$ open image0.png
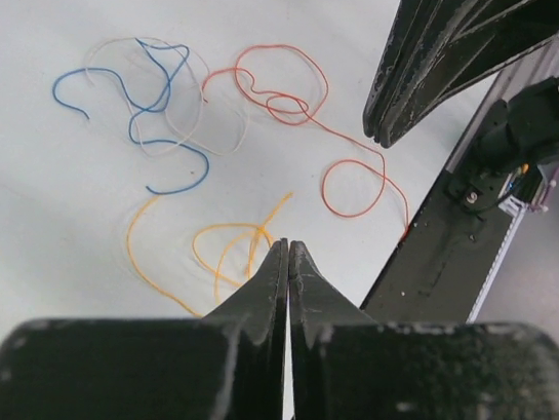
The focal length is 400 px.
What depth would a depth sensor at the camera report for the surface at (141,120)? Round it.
18 in.
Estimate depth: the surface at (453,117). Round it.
23 in.
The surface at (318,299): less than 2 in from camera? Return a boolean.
False
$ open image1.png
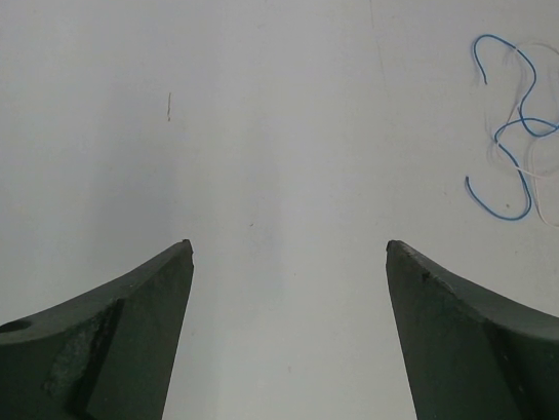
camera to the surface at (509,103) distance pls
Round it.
16 in.
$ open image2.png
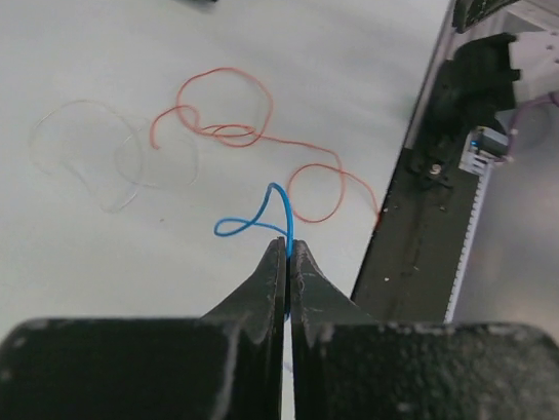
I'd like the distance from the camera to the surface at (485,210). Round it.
22 in.
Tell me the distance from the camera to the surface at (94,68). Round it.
21 in.
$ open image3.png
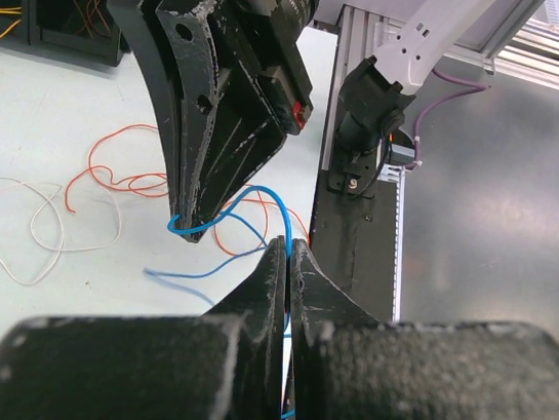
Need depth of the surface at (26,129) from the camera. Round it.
21 in.
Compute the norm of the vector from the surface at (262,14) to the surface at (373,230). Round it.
17 in.
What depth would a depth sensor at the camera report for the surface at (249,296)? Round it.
4 in.
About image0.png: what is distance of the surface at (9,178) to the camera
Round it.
16 in.
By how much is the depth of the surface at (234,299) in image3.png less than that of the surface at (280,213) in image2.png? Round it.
16 in.
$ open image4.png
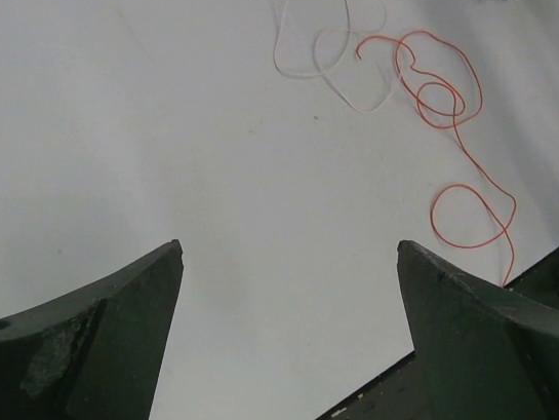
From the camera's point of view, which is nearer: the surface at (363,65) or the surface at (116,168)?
The surface at (116,168).
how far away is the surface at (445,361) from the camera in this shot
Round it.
4 in.
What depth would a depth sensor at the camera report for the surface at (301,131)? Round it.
16 in.
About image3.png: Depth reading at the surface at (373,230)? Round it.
22 in.
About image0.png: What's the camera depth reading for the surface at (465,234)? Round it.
21 in.
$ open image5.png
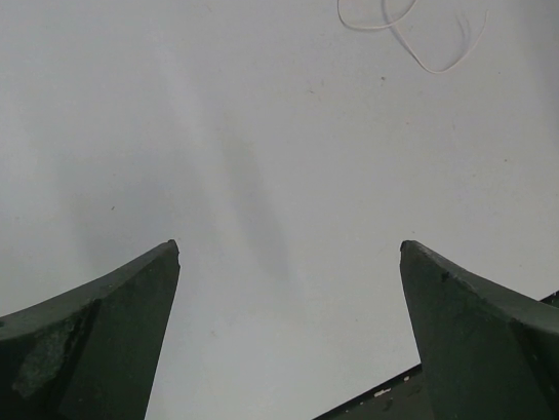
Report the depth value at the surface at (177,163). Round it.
13 in.
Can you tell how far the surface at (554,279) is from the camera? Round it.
15 in.
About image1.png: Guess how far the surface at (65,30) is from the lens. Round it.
13 in.
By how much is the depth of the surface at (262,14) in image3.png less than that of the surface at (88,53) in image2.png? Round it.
14 in.
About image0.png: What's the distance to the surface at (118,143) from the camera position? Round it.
18 in.
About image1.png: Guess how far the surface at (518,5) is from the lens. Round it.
17 in.
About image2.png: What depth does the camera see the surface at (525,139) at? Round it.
23 in.
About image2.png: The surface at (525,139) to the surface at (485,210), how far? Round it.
6 in.
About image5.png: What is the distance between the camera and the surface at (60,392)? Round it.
3 in.
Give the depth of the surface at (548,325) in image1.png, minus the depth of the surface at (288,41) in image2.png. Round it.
-20 in.
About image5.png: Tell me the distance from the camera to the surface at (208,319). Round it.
12 in.
